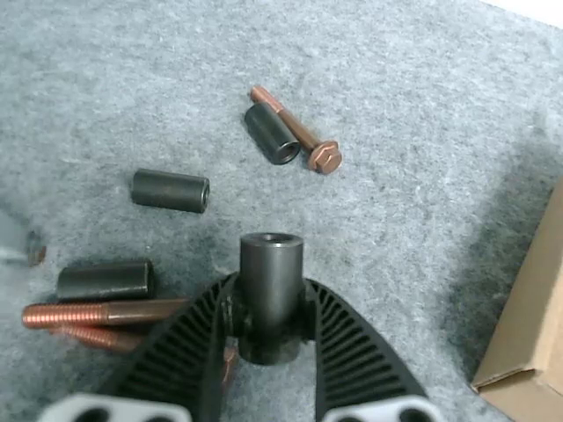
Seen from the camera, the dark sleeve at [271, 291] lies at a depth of 11.3 centimeters.
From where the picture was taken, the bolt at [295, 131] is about 21.9 centimeters away.
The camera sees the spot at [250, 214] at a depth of 19.6 centimeters.
